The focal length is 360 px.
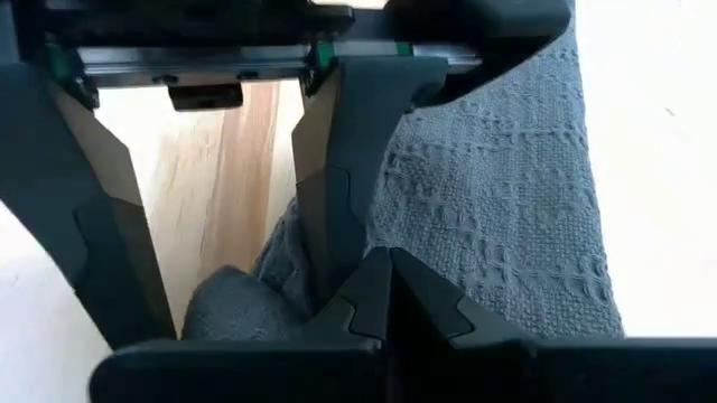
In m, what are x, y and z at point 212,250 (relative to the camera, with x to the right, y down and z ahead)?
(-0.051, 0.016, 0.126)

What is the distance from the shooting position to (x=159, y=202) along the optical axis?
13.6cm

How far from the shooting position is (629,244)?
136mm

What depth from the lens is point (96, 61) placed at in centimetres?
7.6

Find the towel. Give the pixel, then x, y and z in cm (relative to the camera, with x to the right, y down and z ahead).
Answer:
(492,202), at (5.1, 0.0, 13.7)

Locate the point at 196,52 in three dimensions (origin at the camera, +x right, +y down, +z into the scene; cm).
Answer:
(-3.8, -3.5, 8.5)

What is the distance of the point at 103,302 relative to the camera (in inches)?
3.05

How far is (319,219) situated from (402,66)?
0.143 feet

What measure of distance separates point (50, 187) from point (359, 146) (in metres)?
0.064

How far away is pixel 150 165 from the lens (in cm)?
14.6

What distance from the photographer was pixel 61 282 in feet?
0.375

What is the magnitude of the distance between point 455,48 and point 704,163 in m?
0.153

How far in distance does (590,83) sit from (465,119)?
9.6 centimetres

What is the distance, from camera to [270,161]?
15.1 cm

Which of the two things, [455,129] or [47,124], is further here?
[455,129]

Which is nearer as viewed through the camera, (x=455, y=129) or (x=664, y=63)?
(x=455, y=129)

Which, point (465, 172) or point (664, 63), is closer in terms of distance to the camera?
point (465, 172)

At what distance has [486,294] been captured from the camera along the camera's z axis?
116mm
